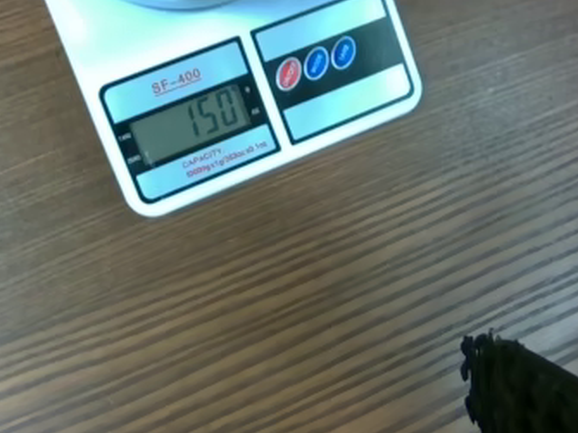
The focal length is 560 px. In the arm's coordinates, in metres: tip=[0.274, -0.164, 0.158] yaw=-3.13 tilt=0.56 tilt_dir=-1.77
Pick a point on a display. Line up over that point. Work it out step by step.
Display: at (204, 118)
Where the gripper would land: (171, 270)
Gap right in the picture ≈ 0.013 m
Gap up in the picture ≈ 0.070 m
Picture right, in the arm's axes = (cos(yaw), sin(yaw)) = (cos(-3.13), sin(-3.13)) = (-1.000, -0.012)
Picture up, in the arm's axes = (-sin(yaw), cos(yaw)) = (0.012, -1.000)
Move = gap right × picture right + gap up × picture up = 0.013 × (-1.000, -0.012) + 0.070 × (0.012, -1.000) = (-0.012, -0.070) m
Target = tip + move = (0.274, -0.164) + (-0.012, -0.070) = (0.262, -0.234) m
Length of the move = √((-0.012)² + (-0.070)²) = 0.071 m
Lined up before the move (within 0.02 m)? 0.071 ≥ 0.02, so no
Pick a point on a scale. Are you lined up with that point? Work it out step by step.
Scale: at (238, 76)
Where the gripper would land: (171, 270)
Gap right in the picture ≈ 0.028 m
Gap up in the picture ≈ 0.089 m
Picture right, in the arm's axes = (cos(yaw), sin(yaw)) = (cos(-3.13), sin(-3.13)) = (-1.000, -0.012)
Picture up, in the arm's axes = (-sin(yaw), cos(yaw)) = (0.012, -1.000)
Move = gap right × picture right + gap up × picture up = 0.028 × (-1.000, -0.012) + 0.089 × (0.012, -1.000) = (-0.027, -0.089) m
Target = tip + move = (0.274, -0.164) + (-0.027, -0.089) = (0.247, -0.253) m
Length of the move = √((-0.027)² + (-0.089)²) = 0.093 m
Lined up (within 0.02 m)? 0.093 ≥ 0.02, so no
